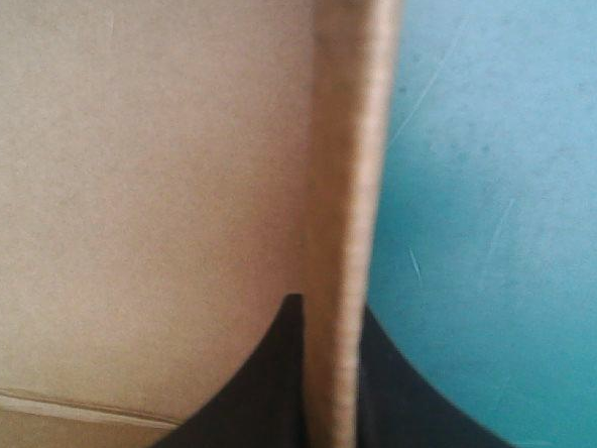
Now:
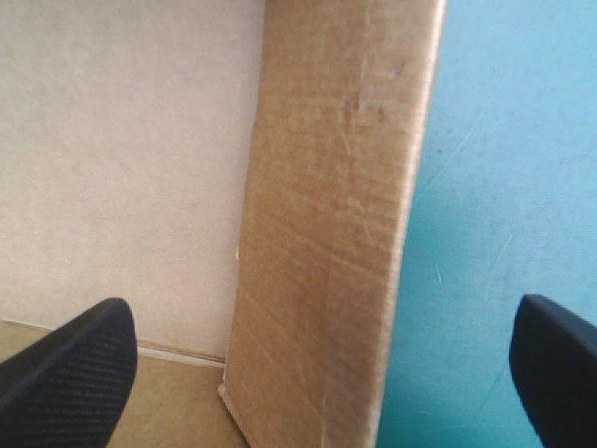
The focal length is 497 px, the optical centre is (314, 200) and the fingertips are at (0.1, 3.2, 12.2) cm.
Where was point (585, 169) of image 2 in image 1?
out of view
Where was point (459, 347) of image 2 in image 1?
[448, 354]
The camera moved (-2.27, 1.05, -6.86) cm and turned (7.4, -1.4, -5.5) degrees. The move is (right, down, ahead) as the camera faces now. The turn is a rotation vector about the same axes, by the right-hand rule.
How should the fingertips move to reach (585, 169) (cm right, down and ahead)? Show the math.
Match in image 1: out of view, so can't triangulate
Estimated depth ≈ 21.7 cm
Right of the camera = (x − centre x) × depth / focal length = (585 − 314) × 21.7 / 497 = 11.8 cm
Down from the camera = (y − centre y) × depth / focal length = (169 − 200) × 21.7 / 497 = -1.4 cm
From the fingertips = (right, down, depth) − fingertips = (11.8, -1.4, 21.7) − (0.1, 3.2, 12.2) = (11.7, -4.6, 9.5) cm
Is that point where the fingertips would close? no
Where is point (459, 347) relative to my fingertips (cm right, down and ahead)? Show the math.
Match in image 1: (448, 354)
Lens distortion: small
With the camera's turn undone = (448, 354) rotated by (-7.4, 1.4, 5.5) degrees = (449, 443)
Parallax in y = 443 − 347 = 96 px
Pixels from centre = 443 − 200 = 243 px
Depth = (focal length × move down − pixels from centre × move ahead) / parallax = (497 × 1.05 − 243 × (-6.86)) / 96 = (521.85 − (-1666.98)) / 96 = 2188.83 / 96 = 22.8 cm
Right of the camera = (x − centre x) × depth / focal length = (459 − 314) × 22.8 / 497 = 6.7 cm
Down from the camera = (y − centre y) × depth / focal length = (347 − 200) × 22.8 / 497 = 6.7 cm
From the fingertips = (right, down, depth) − fingertips = (6.7, 6.7, 22.8) − (0.1, 3.2, 12.2) = (6.6, 3.5, 10.6) cm
Is that point where the fingertips would close? no
